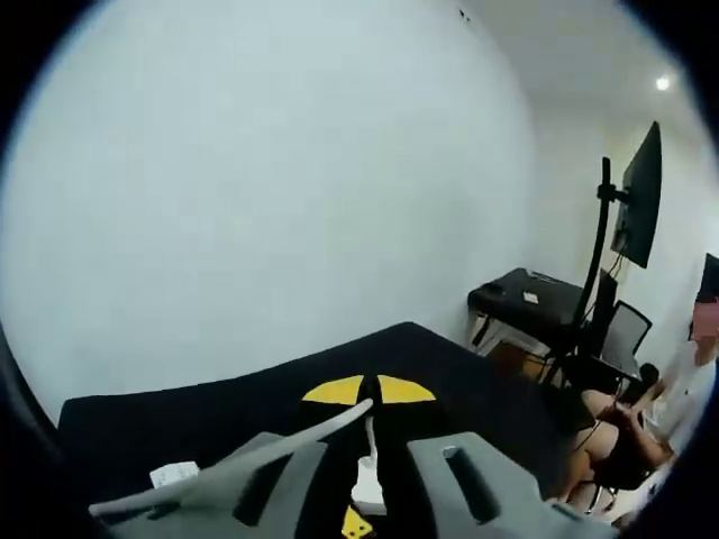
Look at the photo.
Prompt: need distance the spot at (x=373, y=153) to the spot at (x=230, y=218)
A: 15.0 in B: 33.7 in C: 22.5 in D: 10.1 in
Response: A

Prompt: Which is further into the scene, the spot at (x=260, y=405) or the spot at (x=533, y=184)?
A: the spot at (x=533, y=184) B: the spot at (x=260, y=405)
Response: A

Prompt: Between the spot at (x=487, y=219) and the spot at (x=291, y=82), what's the distance?
A: 23.5 in B: 41.5 in
Response: B

